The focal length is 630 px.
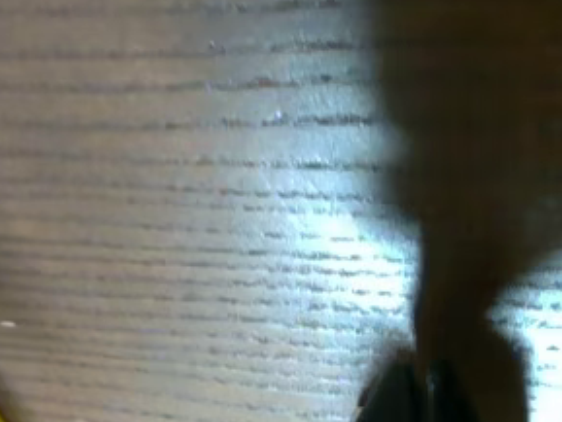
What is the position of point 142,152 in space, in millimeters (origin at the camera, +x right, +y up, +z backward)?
(-20, 9, -99)

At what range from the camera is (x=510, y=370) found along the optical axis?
0.314 ft

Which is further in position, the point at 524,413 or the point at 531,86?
the point at 524,413

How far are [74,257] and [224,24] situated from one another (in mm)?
53

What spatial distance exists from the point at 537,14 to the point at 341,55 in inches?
0.98

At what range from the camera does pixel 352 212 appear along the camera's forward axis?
0.091 m

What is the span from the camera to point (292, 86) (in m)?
0.085

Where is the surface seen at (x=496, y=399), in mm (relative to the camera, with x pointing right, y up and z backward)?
(35, -31, -100)

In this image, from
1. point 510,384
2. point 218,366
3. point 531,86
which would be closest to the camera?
point 531,86

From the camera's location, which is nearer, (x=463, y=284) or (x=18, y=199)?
(x=463, y=284)

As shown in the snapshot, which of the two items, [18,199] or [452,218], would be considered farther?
[18,199]

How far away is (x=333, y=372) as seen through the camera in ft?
0.359

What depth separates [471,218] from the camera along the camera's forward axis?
8.5 centimetres

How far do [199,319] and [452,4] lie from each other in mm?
69

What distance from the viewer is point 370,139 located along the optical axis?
0.084 metres

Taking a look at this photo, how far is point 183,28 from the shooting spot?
0.086m

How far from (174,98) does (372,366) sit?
0.174 ft

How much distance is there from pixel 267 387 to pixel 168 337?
0.77 inches

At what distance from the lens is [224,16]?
0.083m

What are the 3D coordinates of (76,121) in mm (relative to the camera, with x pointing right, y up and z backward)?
(-30, 13, -101)

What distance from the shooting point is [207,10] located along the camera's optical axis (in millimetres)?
84

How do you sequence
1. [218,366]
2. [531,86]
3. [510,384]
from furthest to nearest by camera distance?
[218,366]
[510,384]
[531,86]
